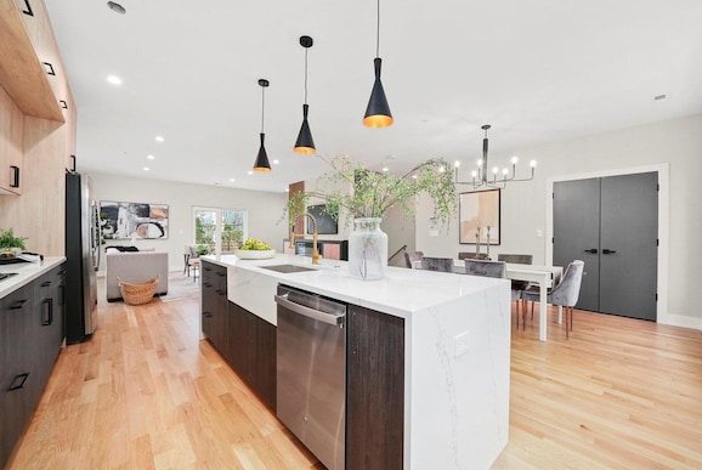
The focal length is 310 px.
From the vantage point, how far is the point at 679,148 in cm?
360

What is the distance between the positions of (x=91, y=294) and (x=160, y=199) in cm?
619

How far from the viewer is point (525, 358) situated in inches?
105

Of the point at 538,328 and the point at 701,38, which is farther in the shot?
the point at 538,328

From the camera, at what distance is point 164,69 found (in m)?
2.80

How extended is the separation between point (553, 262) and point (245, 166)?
6120 mm

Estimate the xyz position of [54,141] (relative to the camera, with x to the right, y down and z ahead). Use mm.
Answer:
(-2762, -871, 2952)

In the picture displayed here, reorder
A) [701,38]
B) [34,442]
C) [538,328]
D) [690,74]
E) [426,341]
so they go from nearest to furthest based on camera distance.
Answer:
[426,341] → [34,442] → [701,38] → [690,74] → [538,328]

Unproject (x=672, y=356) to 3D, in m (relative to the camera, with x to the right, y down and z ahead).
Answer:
(2.93, 1.11, 2.71)

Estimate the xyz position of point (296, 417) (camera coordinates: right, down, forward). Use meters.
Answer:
(-0.27, 0.93, 1.58)

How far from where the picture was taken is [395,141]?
472 centimetres

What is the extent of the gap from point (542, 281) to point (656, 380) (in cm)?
110

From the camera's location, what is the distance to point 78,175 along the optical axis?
3147 mm

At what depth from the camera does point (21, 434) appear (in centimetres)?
163

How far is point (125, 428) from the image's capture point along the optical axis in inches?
70.3

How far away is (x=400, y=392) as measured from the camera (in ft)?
3.35

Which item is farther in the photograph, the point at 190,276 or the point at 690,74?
the point at 190,276

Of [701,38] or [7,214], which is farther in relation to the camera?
[7,214]

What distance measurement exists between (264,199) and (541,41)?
9671mm

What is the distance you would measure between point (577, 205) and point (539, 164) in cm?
84

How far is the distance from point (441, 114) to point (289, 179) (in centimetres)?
523

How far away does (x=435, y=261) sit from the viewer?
370cm

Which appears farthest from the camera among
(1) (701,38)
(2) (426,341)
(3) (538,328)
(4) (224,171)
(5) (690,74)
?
(4) (224,171)
